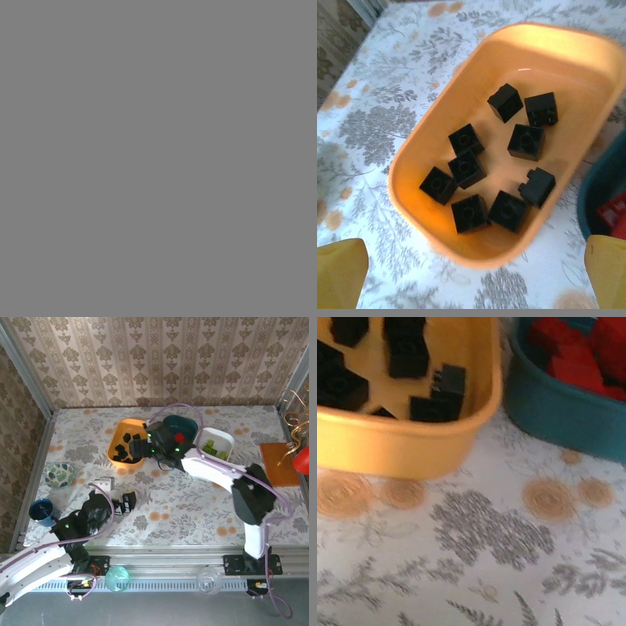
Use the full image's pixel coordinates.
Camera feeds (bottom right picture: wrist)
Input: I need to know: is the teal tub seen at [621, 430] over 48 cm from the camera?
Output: No.
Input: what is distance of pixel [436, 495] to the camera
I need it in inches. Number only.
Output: 12.1
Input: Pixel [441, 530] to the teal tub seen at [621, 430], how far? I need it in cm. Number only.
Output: 15.4
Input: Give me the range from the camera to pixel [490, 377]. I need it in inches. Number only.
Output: 12.0
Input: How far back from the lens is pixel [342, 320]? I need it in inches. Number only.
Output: 14.5
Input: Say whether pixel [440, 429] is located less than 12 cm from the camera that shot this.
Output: No.
